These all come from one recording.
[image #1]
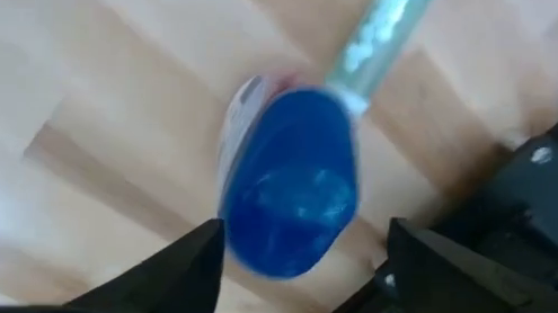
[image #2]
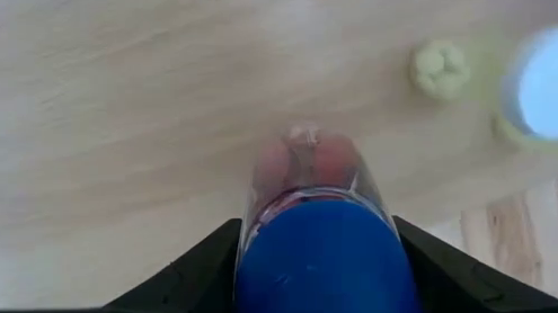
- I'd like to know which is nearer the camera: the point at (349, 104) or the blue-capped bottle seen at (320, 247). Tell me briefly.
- The blue-capped bottle seen at (320, 247) is closest.
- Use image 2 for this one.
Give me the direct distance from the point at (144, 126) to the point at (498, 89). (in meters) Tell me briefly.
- It comes to 0.139 m.
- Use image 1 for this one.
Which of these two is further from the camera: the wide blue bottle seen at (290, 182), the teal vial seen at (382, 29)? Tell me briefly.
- The teal vial is deeper.
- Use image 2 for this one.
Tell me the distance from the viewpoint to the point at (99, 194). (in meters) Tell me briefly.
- I'd say 0.144 m.
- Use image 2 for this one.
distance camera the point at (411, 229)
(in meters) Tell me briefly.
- 0.097 m from the camera.
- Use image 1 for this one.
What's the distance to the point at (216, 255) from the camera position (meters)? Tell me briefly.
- Somewhere near 0.092 m.
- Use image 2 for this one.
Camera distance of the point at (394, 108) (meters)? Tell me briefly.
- It's roughly 0.146 m from the lens.
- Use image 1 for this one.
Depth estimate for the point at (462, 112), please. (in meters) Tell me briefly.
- It's 0.216 m away.
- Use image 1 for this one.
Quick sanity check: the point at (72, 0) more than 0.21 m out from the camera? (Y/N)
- N
